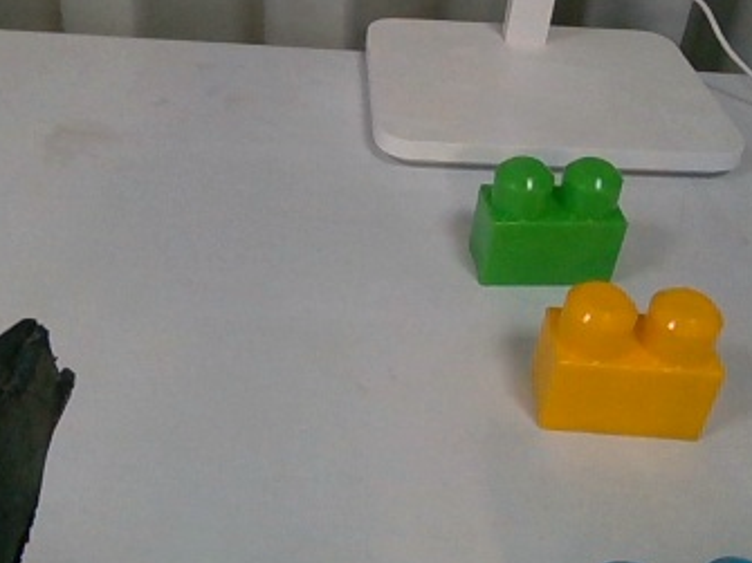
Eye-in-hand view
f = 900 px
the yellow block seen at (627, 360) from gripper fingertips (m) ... 0.252
